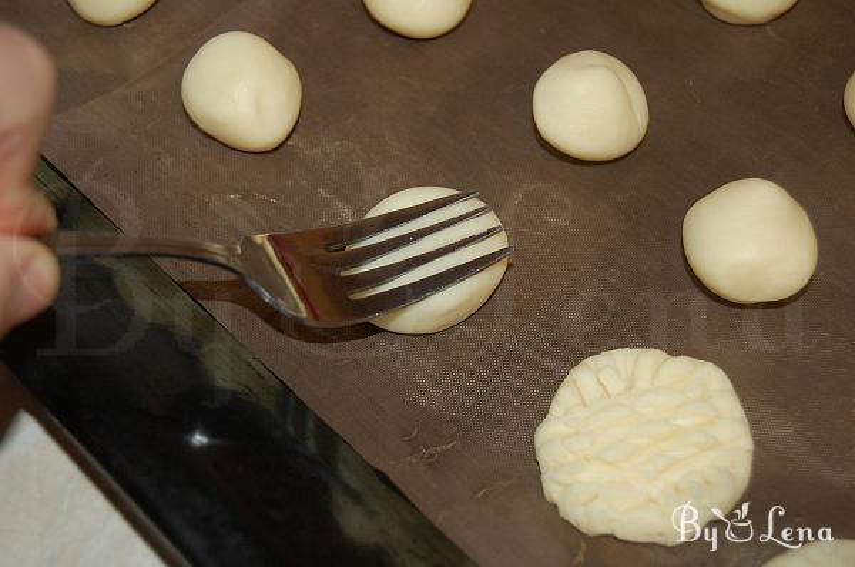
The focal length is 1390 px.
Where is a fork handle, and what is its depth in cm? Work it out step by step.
Pixel: (141, 248)
Edges: (42, 240), (238, 255)
Size in pixels = √((238 − 42)² + (255 − 240)²) = 197 px
Physical size ≈ 4.8 cm
Distance from the camera = focal length × physical size / size in pixels = 1390 × 4.8 / 197 = 33.9 cm
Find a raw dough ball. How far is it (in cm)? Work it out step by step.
Pixel: (643, 443)
Edges: (540, 463), (745, 423)
Size in pixels = √((745 − 540)² + (463 − 423)²) = 209 px
Physical size ≈ 5.8 cm
Distance from the camera = focal length × physical size / size in pixels = 1390 × 5.8 / 209 = 38.6 cm
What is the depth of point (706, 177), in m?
0.436
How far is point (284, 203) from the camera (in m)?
0.432
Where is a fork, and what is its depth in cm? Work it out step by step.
Pixel: (314, 264)
Edges: (44, 238), (506, 255)
Size in pixels = √((506 − 44)² + (255 − 238)²) = 462 px
Physical size ≈ 12.8 cm
Distance from the camera = focal length × physical size / size in pixels = 1390 × 12.8 / 462 = 38.5 cm
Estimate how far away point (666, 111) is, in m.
0.446
